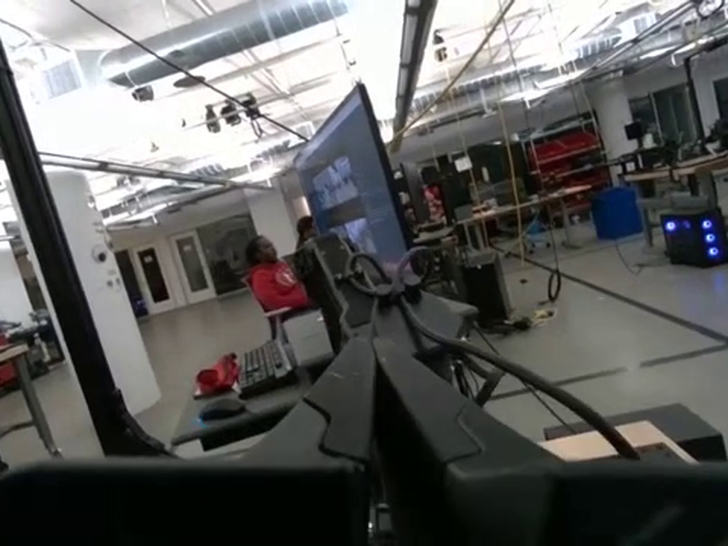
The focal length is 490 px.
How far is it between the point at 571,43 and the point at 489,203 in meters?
1.827

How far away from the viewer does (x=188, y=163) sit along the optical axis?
194.04 inches

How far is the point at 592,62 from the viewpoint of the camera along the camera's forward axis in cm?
525.3

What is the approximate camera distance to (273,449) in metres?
0.060

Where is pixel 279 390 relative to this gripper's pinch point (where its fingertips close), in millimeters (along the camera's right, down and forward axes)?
(-215, 277, 1116)

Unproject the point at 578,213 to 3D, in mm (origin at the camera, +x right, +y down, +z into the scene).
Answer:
(2411, -677, 5760)

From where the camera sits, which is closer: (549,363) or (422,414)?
(422,414)

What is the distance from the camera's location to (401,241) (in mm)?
1023

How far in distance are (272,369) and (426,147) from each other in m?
4.252

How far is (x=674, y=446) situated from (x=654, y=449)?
0.091 feet

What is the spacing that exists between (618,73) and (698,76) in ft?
2.586

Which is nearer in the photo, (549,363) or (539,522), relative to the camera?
(539,522)

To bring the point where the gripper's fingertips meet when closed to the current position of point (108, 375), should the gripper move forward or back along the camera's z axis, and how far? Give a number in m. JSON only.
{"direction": "forward", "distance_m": 0.560}

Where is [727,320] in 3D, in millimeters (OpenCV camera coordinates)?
(2209, 292, 3170)

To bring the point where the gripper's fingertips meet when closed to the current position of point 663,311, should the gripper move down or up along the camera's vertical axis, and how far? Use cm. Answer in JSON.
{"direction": "down", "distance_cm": 24.9}

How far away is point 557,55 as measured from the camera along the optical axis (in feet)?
17.032

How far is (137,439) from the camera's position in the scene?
0.670 metres

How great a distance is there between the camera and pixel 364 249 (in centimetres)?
124.2

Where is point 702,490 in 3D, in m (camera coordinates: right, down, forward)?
(0.024, 0.015, 0.037)

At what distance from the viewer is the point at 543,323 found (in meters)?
3.913

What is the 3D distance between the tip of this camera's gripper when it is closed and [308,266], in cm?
49.9

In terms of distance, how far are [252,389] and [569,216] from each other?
531.4cm

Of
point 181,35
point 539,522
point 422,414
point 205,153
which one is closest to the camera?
point 539,522

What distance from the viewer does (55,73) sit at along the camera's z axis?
3275mm

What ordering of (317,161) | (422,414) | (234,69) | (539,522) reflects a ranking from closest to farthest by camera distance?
(539,522) < (422,414) < (317,161) < (234,69)

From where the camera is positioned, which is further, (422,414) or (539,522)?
(422,414)

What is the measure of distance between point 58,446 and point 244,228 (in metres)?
2.613
